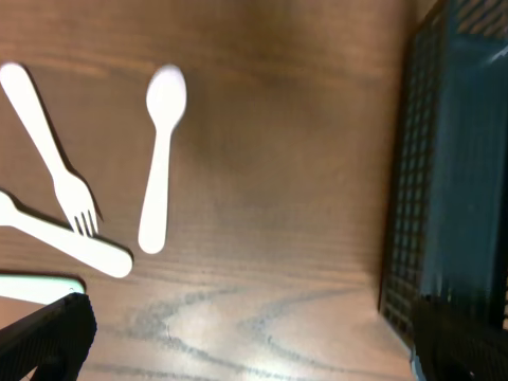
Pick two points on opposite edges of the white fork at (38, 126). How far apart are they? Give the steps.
Actual size ≈ 16.1 cm
Opposite edges: (7, 63), (92, 233)
Apparent size = √((92 - 7)² + (233 - 63)²) = 190 px
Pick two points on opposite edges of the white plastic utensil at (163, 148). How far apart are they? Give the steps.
Actual size ≈ 16.3 cm
Opposite edges: (157, 252), (168, 64)
Apparent size = √((168 - 157)² + (252 - 64)²) = 188 px
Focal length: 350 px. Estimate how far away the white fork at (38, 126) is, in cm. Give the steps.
Depth = focal length · actual size / apparent size = 350 · 16.1 / 190 = 29.7 cm
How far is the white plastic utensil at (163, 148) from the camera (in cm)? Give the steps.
Depth = focal length · actual size / apparent size = 350 · 16.3 / 188 = 30.3 cm
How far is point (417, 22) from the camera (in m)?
0.31
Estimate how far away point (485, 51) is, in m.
0.31
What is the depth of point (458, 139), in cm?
30.8
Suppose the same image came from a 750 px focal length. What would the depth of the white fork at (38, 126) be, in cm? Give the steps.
Depth = focal length · actual size / apparent size = 750 · 16.1 / 190 = 63.6 cm
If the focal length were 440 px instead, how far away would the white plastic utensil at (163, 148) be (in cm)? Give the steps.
Depth = focal length · actual size / apparent size = 440 · 16.3 / 188 = 38.1 cm
